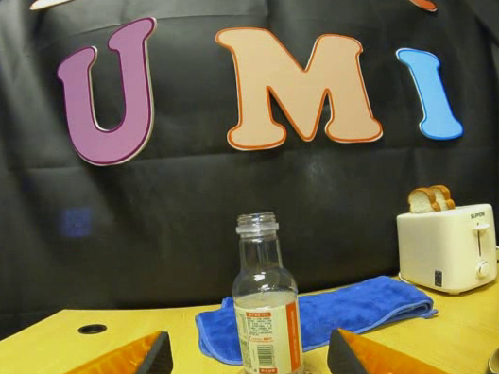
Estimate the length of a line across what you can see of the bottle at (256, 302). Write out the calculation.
Actual span: about 5.4 cm
Edges: (233, 304), (297, 299)
Span in pixels = sqrt((297 - 233)^2 + (304 - 299)^2) = 64 px
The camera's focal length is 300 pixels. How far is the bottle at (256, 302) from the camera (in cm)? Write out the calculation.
Distance from the camera = focal length * actual span / span in pixels = 300 * 5.4 / 64 = 25.3 cm
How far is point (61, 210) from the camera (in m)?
0.522
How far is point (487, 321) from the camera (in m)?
0.281
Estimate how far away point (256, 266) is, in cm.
24.7
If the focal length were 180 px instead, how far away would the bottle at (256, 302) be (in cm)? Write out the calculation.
Distance from the camera = focal length * actual span / span in pixels = 180 * 5.4 / 64 = 15.2 cm
